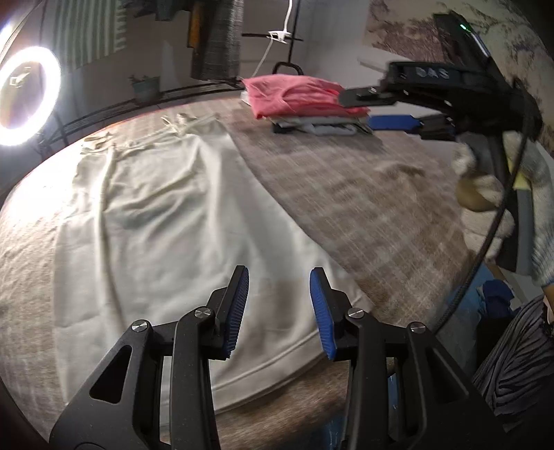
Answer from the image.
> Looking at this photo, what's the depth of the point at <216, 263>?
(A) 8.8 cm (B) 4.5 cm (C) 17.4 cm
C
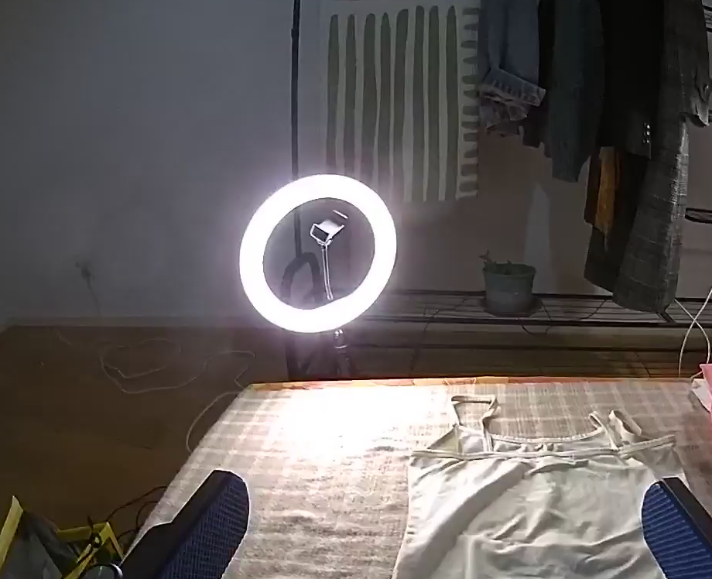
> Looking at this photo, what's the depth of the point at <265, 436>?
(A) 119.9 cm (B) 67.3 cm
B
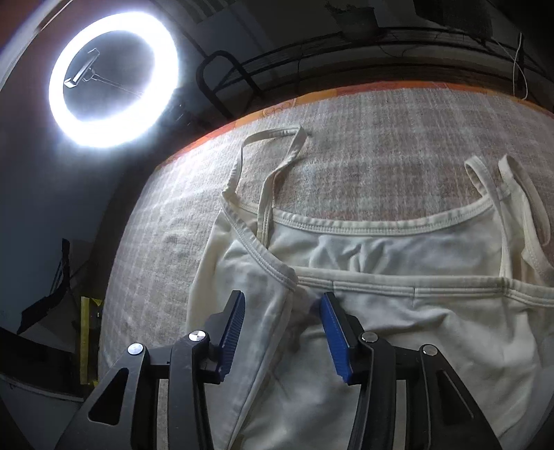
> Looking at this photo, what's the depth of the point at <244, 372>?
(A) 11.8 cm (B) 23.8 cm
A
